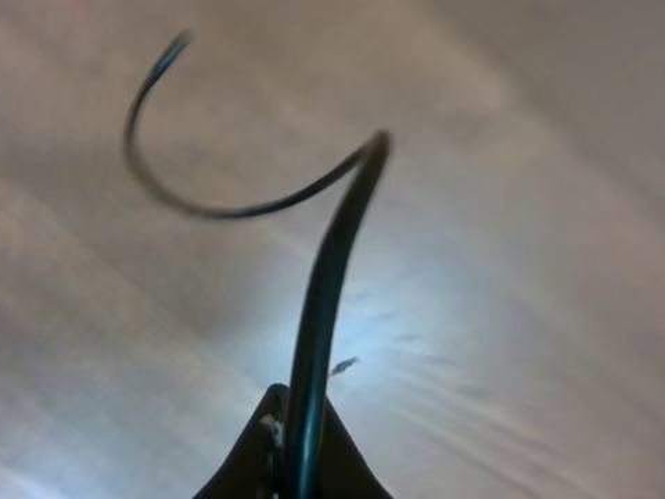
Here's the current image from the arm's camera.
**Question:** The surface at (388,252): less than 200 mm from camera? (yes/no)
**Answer:** no

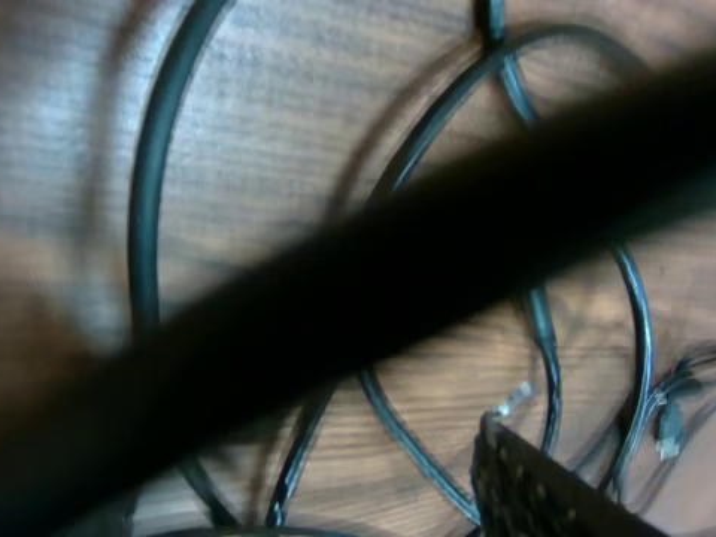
**Question:** The surface at (170,33): less than 200 mm from camera? (yes/no)
**Answer:** yes

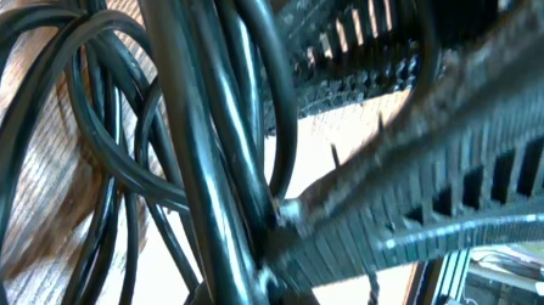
**Question:** The surface at (40,75): less than 140 mm from camera? (yes/no)
**Answer:** yes

